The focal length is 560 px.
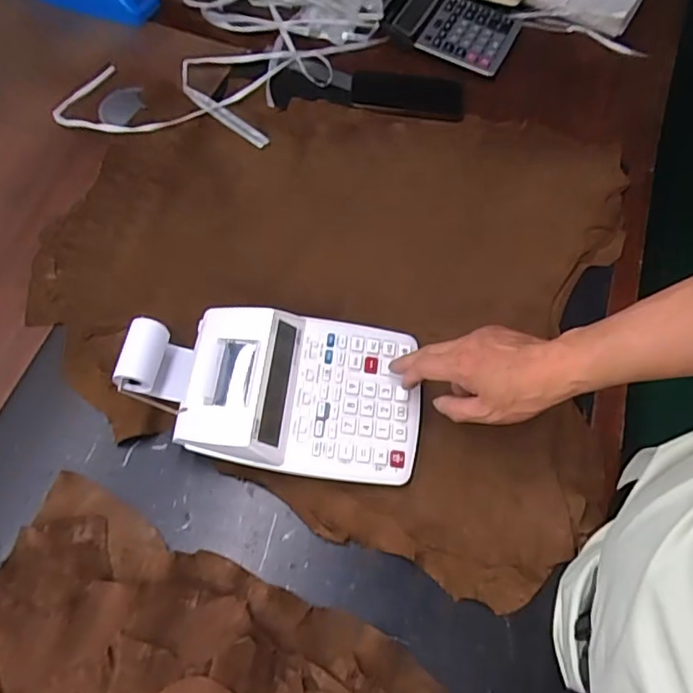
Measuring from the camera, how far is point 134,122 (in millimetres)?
746

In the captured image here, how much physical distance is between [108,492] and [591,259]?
595 mm

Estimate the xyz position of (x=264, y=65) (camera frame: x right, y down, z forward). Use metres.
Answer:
(-0.119, -0.408, 0.811)

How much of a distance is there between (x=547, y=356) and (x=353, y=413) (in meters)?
0.187

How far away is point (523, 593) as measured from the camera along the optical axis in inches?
19.58

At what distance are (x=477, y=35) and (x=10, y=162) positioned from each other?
69.8 cm

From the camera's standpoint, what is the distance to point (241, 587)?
48.5 cm

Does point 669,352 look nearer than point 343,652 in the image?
Yes

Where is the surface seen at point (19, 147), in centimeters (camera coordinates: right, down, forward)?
(-43.8, -26.6, 74.7)

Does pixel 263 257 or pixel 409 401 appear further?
pixel 263 257

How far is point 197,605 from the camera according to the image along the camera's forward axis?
473 millimetres

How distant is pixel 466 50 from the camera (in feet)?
2.745

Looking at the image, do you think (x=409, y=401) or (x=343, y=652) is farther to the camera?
(x=409, y=401)

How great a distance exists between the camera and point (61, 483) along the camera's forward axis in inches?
20.44

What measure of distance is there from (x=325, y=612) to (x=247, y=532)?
9.9 cm

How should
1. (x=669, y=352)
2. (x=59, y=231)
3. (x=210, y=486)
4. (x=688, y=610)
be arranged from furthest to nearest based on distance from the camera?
(x=59, y=231)
(x=210, y=486)
(x=669, y=352)
(x=688, y=610)

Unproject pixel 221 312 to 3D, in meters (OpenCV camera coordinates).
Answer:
(-0.124, -0.033, 0.555)

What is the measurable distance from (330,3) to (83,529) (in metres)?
0.810

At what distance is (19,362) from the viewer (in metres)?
0.581

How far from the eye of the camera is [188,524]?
513 millimetres

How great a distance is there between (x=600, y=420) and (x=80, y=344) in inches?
21.49

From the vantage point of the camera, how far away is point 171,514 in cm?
51.6

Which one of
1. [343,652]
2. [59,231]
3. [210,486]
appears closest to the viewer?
[343,652]
